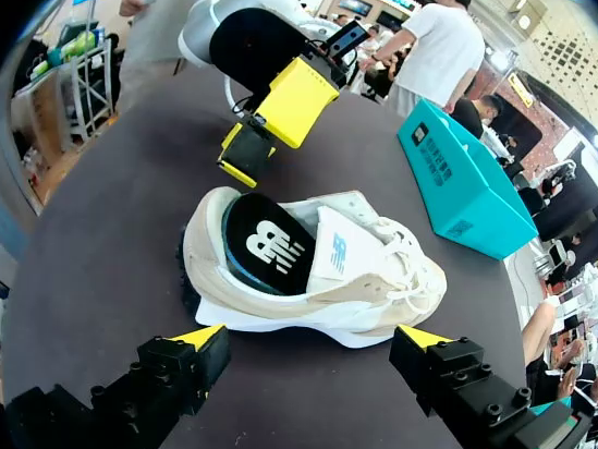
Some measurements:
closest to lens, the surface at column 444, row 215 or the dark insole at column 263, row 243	The dark insole at column 263, row 243
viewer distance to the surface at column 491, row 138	196.5 centimeters
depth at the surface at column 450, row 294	30.0 centimeters
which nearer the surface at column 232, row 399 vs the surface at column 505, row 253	The surface at column 232, row 399
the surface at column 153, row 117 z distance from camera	33.5 centimeters
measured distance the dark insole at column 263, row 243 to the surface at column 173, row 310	12.0 centimeters
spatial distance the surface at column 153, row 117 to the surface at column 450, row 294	61.1 centimeters
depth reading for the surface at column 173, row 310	18.4 centimeters
